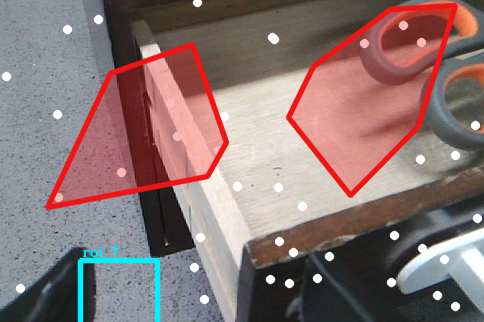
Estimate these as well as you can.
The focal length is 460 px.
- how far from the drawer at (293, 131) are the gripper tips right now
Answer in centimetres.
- 16 centimetres
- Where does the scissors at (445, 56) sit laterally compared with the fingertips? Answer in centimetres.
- 12 centimetres right
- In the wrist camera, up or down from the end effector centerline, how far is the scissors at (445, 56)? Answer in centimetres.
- 4 centimetres up
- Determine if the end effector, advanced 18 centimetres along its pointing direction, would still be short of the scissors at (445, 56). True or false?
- false
